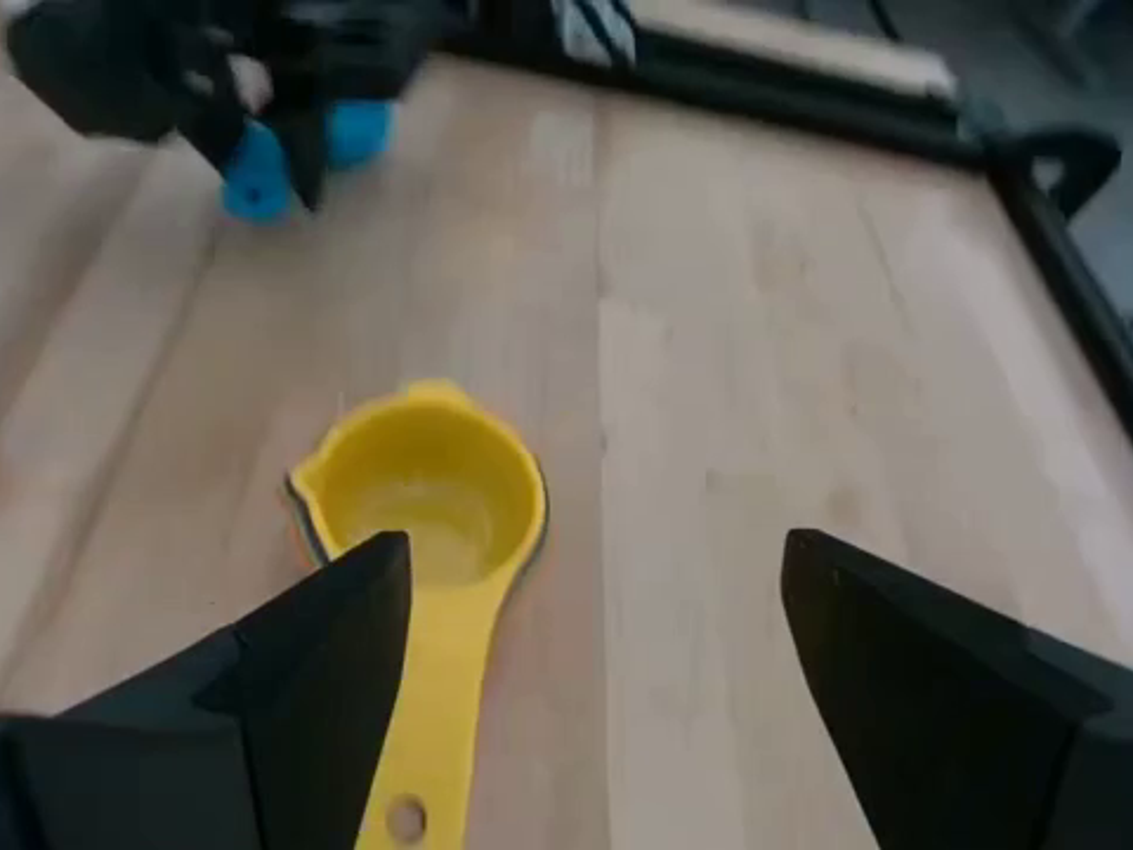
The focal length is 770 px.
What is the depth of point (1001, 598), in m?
0.33
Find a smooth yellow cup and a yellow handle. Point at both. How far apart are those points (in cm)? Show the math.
Smooth yellow cup: pixel (418, 468), depth ≈ 26.2 cm
Yellow handle: pixel (418, 789), depth ≈ 18.9 cm
Difference across the image ≈ 7.7 cm
Depth difference = 26.2 - 18.9 = 7.3 cm
Total distance = √(difference across the image² + depth difference²) = √(7.7² + 7.3²) = 10.6 cm
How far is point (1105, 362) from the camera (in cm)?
43.4
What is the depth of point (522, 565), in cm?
22.3
